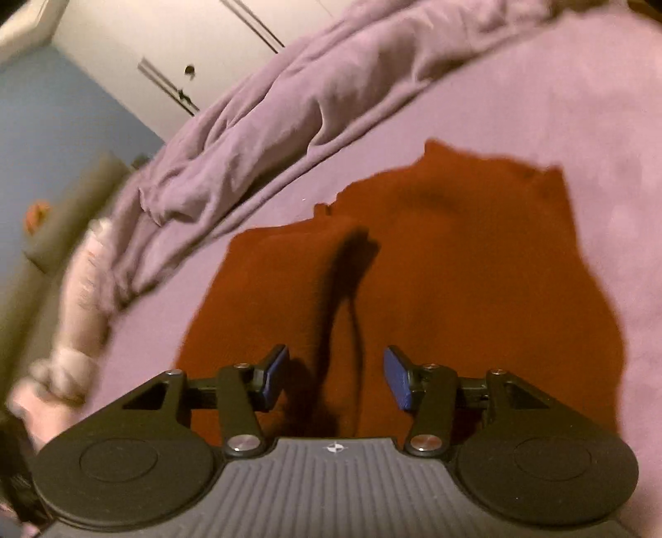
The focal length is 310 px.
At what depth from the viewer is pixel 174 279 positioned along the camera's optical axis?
0.569m

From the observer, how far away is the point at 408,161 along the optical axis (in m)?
0.275

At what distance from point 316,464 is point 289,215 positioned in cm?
34.4

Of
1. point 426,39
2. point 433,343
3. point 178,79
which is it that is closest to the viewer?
point 433,343

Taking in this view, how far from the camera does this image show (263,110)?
16.43 inches

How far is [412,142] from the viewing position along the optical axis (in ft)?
0.956

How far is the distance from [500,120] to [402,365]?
0.236 metres

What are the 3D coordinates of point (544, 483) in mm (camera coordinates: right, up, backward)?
(38, -37, -37)

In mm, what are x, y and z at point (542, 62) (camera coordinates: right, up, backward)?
(223, 233, -211)

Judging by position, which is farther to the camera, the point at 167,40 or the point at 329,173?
the point at 167,40

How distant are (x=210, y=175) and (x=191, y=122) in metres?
0.537

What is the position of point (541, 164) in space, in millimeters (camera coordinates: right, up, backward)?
(143, 80, -169)

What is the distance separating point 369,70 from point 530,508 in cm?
44.1

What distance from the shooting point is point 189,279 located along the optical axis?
504 millimetres

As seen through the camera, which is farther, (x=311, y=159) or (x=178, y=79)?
(x=178, y=79)

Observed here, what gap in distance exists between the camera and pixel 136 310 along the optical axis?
0.668 metres

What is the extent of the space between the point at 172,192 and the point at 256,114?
0.835ft

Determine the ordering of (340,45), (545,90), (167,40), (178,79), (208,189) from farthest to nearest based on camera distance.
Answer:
(178,79) → (167,40) → (208,189) → (340,45) → (545,90)

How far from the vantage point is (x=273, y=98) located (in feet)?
1.346

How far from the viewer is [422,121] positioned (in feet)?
0.989

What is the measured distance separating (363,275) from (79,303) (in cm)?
93.0

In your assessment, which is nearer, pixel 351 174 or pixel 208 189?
pixel 351 174

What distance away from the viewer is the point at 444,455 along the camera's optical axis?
0.053m
